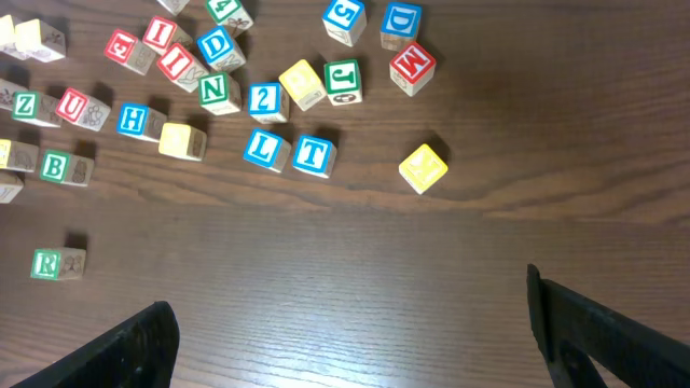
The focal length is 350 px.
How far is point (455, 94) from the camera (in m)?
0.32
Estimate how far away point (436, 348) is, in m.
0.30
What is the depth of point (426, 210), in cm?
31.8
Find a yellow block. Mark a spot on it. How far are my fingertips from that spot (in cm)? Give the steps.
Where the fingertips would meet: at (341, 320), depth ~ 9.5 cm
Yellow block: at (423, 168), depth ~ 29.3 cm
Forward = object depth - fingertip depth = 29.3 - 9.5 = 19.8 cm
Right of the fingertips ~ 6.8 cm
Down from the fingertips ~ -5.5 cm
Straight-line distance = sqrt(forward**2 + right**2 + down**2) = sqrt(19.8**2 + 6.8**2 + (-5.5)**2) = 21.6 cm
